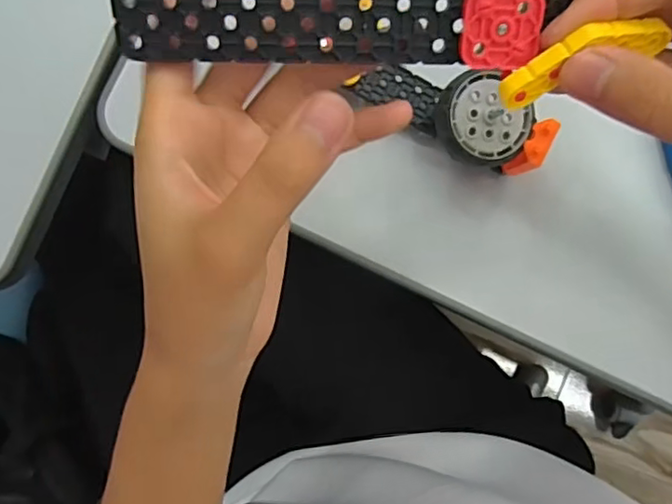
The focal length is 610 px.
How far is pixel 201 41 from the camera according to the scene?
8.19 inches

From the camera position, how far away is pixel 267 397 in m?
0.430

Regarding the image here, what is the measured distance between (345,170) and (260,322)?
12.6cm

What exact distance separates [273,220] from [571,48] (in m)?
0.109

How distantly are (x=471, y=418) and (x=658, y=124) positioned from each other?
0.360 meters

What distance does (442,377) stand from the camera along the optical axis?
49.6 centimetres

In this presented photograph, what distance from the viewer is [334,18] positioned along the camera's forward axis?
20.3 cm

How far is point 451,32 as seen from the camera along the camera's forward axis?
0.206m

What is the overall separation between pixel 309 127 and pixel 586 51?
0.092 m

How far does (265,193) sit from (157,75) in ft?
0.217

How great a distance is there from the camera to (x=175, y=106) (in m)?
0.210

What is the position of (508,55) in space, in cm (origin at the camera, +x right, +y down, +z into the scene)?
(5.8, -6.5, 20.3)

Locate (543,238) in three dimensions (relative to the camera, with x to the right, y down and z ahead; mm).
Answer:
(119, -8, 347)

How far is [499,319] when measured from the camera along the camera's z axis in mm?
342

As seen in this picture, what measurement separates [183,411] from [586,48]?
0.633ft

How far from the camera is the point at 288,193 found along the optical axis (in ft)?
0.600

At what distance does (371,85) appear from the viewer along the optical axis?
33.7 cm

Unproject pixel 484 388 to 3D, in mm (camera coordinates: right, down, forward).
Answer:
(125, 114, 505)
